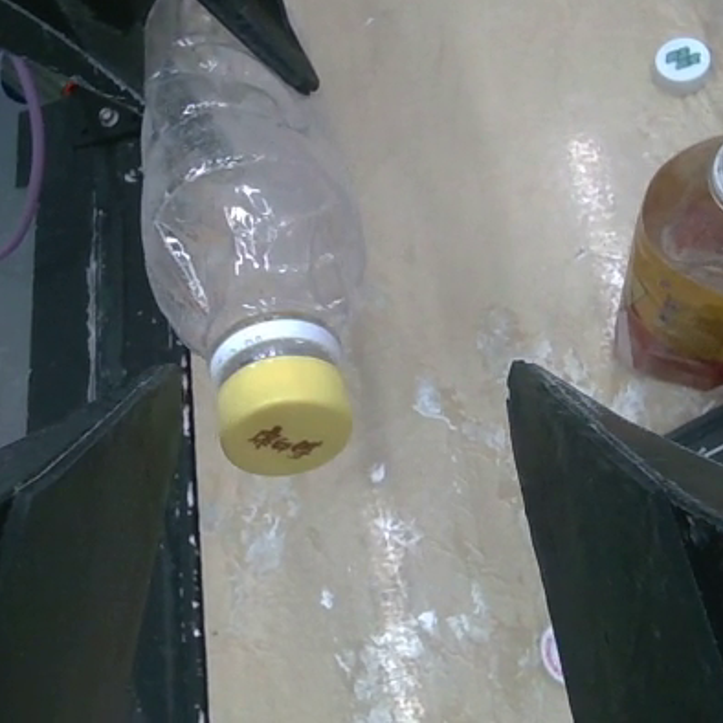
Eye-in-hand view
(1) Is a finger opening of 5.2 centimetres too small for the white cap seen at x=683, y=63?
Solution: Nope
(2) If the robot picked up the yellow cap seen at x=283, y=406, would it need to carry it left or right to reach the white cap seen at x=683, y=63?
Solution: Right
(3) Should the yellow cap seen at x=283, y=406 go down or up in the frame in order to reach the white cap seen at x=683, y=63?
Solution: Up
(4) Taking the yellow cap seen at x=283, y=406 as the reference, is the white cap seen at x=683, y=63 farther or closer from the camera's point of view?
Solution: Farther
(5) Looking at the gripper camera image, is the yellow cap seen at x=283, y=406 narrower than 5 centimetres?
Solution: Yep
